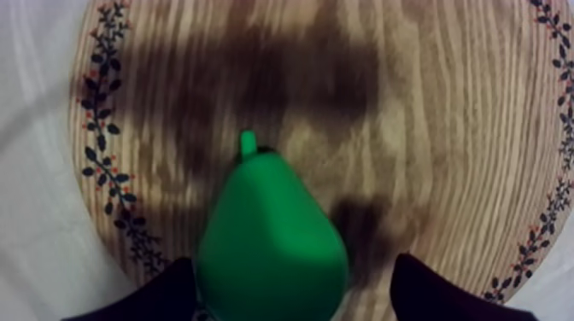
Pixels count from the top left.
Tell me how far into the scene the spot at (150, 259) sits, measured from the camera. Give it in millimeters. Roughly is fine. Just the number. 186
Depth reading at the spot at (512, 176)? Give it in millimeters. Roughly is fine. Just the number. 172
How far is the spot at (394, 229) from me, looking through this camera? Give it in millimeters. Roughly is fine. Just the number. 183
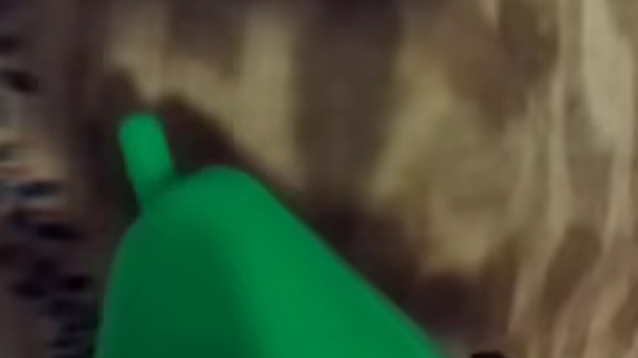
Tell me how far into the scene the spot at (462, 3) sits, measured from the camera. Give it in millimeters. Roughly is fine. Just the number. 194
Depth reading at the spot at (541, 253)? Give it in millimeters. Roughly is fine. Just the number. 211
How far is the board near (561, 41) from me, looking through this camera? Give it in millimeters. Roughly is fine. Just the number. 196
